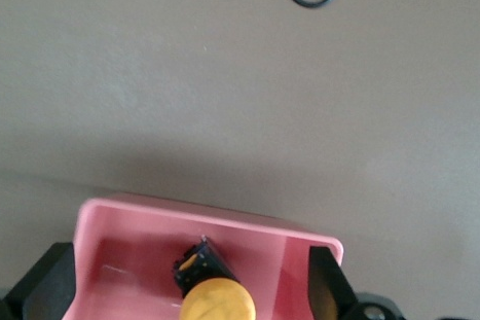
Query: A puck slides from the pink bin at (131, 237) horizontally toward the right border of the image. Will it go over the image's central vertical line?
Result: yes
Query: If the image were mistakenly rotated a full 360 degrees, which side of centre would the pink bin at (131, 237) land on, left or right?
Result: left
